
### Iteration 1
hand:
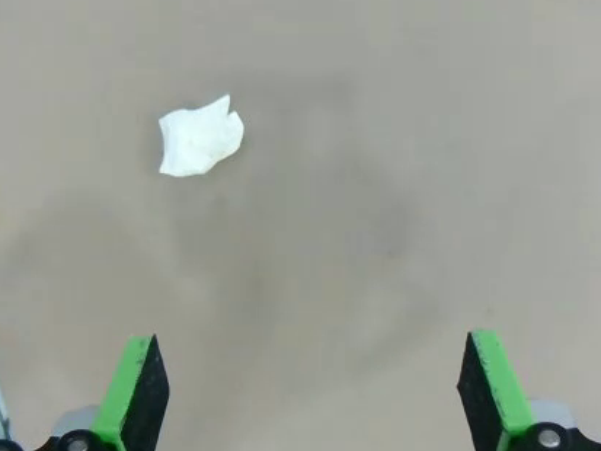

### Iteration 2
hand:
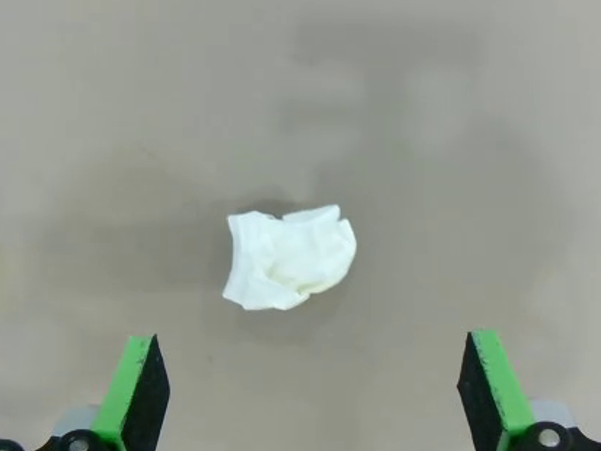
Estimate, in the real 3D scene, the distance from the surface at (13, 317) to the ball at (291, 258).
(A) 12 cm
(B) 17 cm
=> (B)
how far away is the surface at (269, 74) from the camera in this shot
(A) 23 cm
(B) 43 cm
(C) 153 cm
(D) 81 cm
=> (A)
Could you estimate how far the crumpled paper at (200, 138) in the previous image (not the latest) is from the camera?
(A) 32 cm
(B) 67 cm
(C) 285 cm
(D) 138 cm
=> (A)
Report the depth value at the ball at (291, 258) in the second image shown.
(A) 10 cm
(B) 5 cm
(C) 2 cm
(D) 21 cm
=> (D)
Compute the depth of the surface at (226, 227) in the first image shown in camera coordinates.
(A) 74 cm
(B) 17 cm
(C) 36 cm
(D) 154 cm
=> (C)
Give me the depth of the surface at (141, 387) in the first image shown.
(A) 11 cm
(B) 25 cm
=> (A)
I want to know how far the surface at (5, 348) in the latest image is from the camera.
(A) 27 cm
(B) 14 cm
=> (A)
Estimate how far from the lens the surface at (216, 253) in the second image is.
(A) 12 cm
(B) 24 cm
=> (B)
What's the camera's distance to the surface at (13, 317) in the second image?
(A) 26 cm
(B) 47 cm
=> (A)
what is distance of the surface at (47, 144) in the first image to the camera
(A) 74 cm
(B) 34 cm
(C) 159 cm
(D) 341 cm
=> (B)
